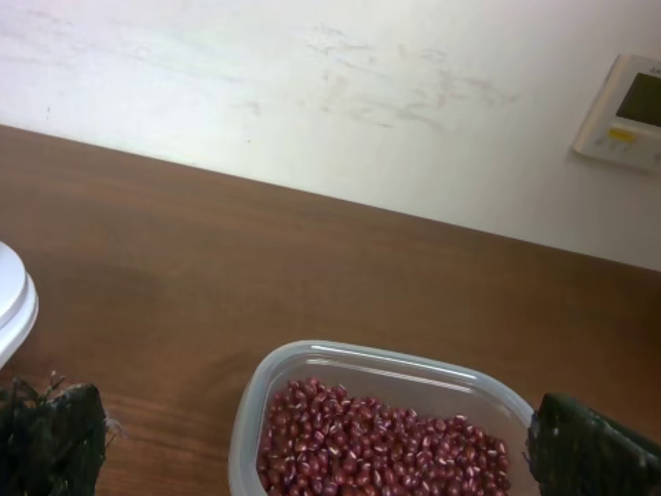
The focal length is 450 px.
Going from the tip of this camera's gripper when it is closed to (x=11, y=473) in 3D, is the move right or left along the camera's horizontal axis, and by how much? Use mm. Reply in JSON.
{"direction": "left", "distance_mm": 47}

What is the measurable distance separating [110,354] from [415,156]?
0.43 metres

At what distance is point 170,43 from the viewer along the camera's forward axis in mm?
532

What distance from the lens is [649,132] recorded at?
565 mm

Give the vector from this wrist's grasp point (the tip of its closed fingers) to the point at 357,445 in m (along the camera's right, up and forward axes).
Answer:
(0.015, -0.066, 0.132)

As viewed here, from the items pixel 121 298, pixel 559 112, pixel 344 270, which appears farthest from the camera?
pixel 559 112

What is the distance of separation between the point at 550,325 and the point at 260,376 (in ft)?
1.19

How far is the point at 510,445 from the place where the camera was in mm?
250

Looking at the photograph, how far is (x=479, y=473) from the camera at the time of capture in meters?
0.24

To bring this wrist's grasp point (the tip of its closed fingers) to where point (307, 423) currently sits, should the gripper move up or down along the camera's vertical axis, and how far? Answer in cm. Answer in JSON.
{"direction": "down", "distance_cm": 5.6}

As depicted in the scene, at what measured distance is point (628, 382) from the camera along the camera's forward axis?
1.372 feet

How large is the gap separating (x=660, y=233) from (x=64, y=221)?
0.76 meters

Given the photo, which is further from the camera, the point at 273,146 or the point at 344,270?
the point at 273,146

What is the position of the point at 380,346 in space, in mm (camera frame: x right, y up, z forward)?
(42, -83, 379)

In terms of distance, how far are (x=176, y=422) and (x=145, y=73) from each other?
1.467 feet

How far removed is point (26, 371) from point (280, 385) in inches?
6.68

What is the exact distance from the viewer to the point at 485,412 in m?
0.26

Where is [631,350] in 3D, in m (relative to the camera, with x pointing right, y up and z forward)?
(0.313, -0.107, 0.467)

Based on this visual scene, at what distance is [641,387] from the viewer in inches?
16.40

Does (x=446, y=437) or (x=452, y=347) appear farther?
(x=452, y=347)

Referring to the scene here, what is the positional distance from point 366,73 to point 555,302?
351 mm

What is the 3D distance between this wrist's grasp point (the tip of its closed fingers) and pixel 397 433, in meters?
0.17

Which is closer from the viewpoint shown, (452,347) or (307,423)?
(307,423)

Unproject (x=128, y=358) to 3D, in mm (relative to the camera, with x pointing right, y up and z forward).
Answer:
(-139, -76, 305)

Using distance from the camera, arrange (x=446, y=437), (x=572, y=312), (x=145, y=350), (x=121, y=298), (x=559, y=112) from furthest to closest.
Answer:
1. (x=559, y=112)
2. (x=572, y=312)
3. (x=121, y=298)
4. (x=145, y=350)
5. (x=446, y=437)

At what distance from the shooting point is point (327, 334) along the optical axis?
0.38 meters

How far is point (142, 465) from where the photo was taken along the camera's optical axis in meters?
0.25
